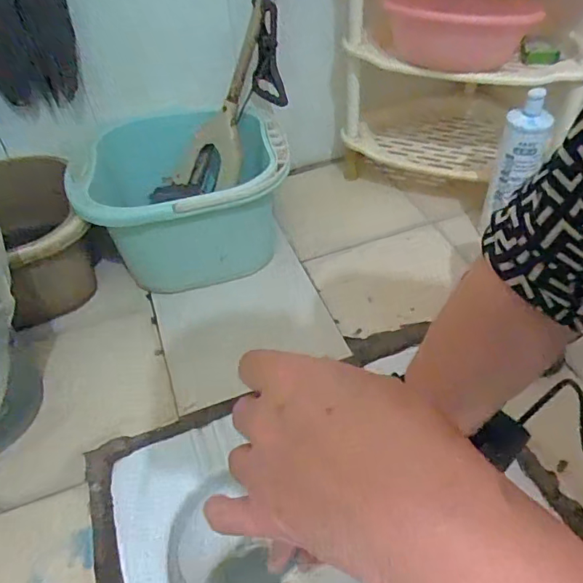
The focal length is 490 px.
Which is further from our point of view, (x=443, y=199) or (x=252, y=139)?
(x=443, y=199)

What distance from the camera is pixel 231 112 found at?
986 millimetres

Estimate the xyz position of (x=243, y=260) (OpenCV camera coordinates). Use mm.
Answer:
(-98, -62, 996)

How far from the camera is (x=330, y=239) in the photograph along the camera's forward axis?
1046 mm

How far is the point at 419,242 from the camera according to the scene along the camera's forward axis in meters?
1.01

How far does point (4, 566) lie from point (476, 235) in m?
0.94

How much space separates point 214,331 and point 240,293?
93 mm

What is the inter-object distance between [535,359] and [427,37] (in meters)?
0.78

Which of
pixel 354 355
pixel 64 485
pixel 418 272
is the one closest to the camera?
pixel 64 485

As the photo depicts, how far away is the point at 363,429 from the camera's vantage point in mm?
166

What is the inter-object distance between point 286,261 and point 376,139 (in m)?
0.39

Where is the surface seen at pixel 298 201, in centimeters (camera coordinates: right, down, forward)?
(1.6, -20.7, 113.7)

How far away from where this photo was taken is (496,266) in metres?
0.30

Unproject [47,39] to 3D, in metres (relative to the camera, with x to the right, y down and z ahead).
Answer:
(-0.404, -0.417, 0.817)

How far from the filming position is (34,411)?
80.4cm

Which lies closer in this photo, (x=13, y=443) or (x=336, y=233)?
(x=13, y=443)

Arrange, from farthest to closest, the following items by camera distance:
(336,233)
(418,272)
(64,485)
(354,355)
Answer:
(336,233) > (418,272) > (354,355) > (64,485)

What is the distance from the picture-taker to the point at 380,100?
4.028 ft

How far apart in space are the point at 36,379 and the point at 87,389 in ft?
0.31

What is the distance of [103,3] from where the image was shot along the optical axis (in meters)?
0.79

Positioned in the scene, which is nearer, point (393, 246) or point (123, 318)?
point (123, 318)

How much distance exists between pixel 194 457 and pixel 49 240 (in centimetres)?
42.5

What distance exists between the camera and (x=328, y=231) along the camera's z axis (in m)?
1.06
